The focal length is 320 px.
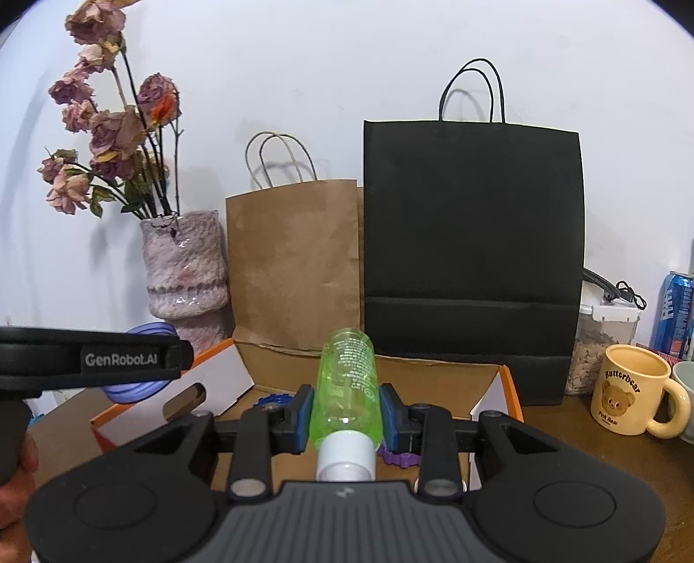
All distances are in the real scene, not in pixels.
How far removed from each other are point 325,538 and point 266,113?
54.3 centimetres

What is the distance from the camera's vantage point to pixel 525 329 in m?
0.33

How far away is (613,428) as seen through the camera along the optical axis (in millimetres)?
249

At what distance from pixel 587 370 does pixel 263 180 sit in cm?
53.9

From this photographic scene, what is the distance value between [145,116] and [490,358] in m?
0.51

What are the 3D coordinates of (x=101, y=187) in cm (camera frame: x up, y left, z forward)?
(15.6, 37.3, 38.3)

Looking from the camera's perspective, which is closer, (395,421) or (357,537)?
(357,537)

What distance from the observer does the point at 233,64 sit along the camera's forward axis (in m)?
0.46

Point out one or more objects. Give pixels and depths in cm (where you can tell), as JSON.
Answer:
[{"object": "blue cap", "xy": [271, 399]}, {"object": "food container", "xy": [601, 336], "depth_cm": 31.4}, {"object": "box", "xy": [504, 388], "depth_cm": 26.3}, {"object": "yellow mug", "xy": [632, 395]}, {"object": "blue can", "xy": [676, 314]}, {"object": "clear green bottle", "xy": [348, 380]}]

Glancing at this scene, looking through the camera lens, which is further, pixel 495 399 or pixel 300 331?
pixel 300 331

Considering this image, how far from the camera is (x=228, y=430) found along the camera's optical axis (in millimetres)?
86

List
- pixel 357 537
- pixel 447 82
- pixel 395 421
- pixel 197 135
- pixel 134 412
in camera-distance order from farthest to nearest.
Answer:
pixel 197 135, pixel 447 82, pixel 134 412, pixel 395 421, pixel 357 537

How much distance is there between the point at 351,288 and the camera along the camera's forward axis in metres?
0.42

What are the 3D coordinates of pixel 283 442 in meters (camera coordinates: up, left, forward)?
(-0.048, 0.019, 0.089)

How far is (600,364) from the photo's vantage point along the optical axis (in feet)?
1.04

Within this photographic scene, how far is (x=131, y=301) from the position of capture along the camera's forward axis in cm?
60.7

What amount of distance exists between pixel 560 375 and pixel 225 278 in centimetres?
48.7

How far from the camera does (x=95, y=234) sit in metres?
0.60
